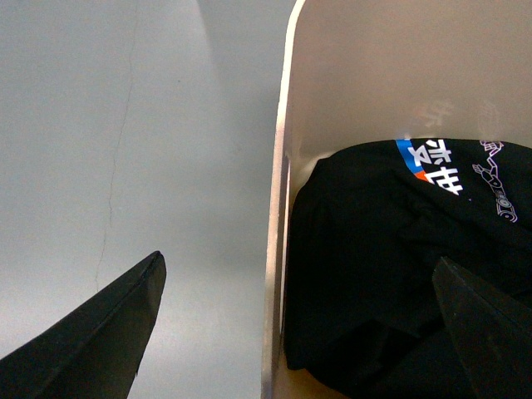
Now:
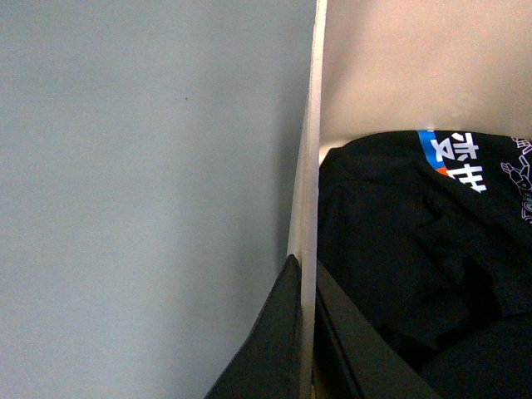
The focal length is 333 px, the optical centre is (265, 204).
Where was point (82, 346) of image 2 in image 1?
hidden
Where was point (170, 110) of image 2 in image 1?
[157, 81]
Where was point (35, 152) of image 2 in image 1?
[12, 134]
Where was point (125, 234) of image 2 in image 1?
[116, 217]
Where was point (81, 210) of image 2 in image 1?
[67, 194]
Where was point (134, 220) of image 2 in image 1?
[125, 202]
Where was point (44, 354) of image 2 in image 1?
hidden
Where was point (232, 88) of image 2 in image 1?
[223, 55]
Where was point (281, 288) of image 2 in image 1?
on the gripper
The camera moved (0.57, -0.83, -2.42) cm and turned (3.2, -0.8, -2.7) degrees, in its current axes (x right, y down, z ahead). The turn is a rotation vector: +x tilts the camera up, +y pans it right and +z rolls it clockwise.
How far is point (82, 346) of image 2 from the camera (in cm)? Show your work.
Match in image 1: hidden, so can't triangulate
Depth by eye ≈ 34.5 cm
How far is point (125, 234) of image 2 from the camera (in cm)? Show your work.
Match in image 1: (116, 217)
Lens distortion: small
Without the rotation = (116, 217) rotated by (-3.2, 0.8, 2.7) degrees = (120, 229)
Disparity in x = 120 - 125 = -5 px, too small to triangulate
Depth by eye ≈ 38.0 cm
